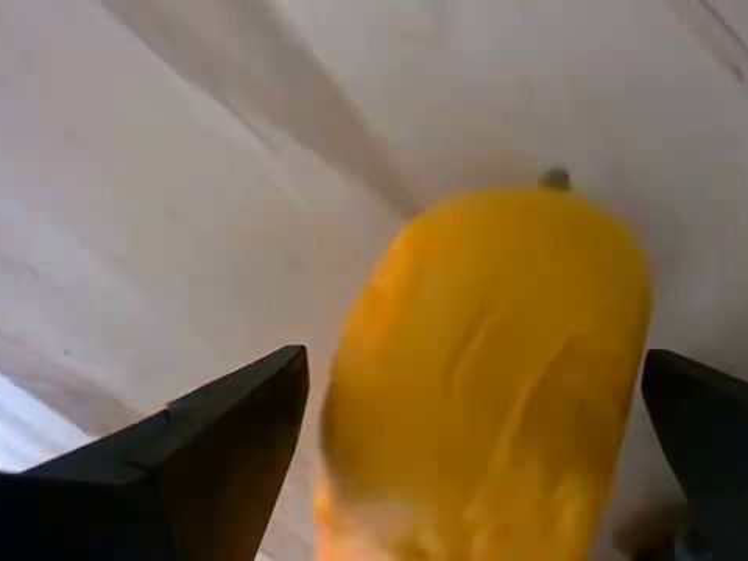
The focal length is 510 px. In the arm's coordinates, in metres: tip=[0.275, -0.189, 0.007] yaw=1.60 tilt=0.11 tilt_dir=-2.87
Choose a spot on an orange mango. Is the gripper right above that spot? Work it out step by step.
Orange mango: at (485, 366)
Going straight down, the gripper lands at: (487, 372)
Gap right in the picture ~ -0.002 m
Gap up in the picture ~ 0.011 m
Picture right, in the arm's axes = (cos(yaw), sin(yaw)) = (cos(1.60), sin(1.60)) = (-0.029, 1.000)
Picture up, in the arm's axes = (-sin(yaw), cos(yaw)) = (-1.000, -0.029)
Move = gap right * picture right + gap up * picture up = -0.002 * (-0.029, 1.000) + 0.011 * (-1.000, -0.029) = (-0.011, -0.002) m
Goal = tip + move = (0.275, -0.189) + (-0.011, -0.002) = (0.264, -0.191) m
Distance to move = sqrt((-0.011)**2 + (-0.002)**2) = 0.011 m
Lined up (within 0.02 m)? 0.011 < 0.02, so yes
